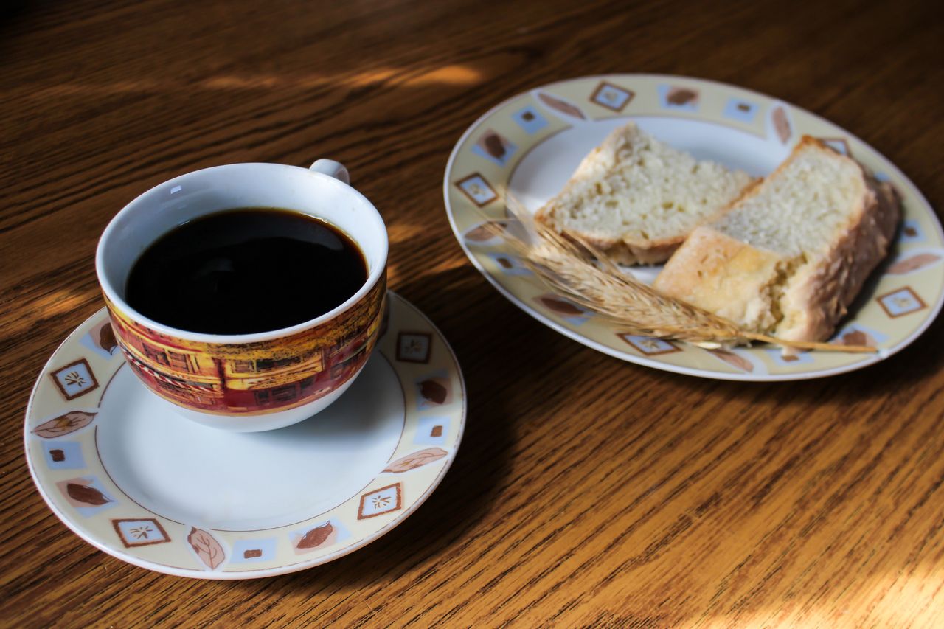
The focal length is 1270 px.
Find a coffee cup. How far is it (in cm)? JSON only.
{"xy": [248, 358], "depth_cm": 36.3}
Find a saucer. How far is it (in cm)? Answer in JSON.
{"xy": [243, 474], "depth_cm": 39.1}
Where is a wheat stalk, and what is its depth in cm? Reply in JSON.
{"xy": [623, 289], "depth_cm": 47.0}
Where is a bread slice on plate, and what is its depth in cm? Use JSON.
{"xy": [790, 248], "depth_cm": 49.6}
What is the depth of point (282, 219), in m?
0.417
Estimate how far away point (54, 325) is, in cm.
45.2
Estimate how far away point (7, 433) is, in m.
0.415
